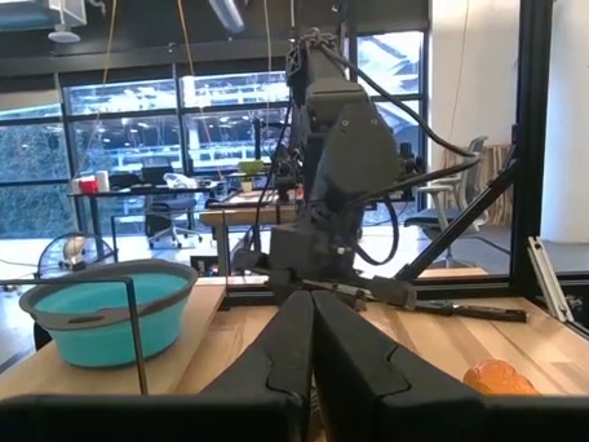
Input: tool tip to the blue bowl at (x=92, y=314), in tool frame
[1] left by 189 mm, down by 151 mm and forward by 253 mm
[2] right by 189 mm, down by 151 mm and forward by 253 mm
[3] right by 189 mm, up by 151 mm and forward by 253 mm
[4] left by 189 mm, up by 151 mm and forward by 253 mm
Output: [1] left by 189 mm, down by 151 mm and forward by 253 mm
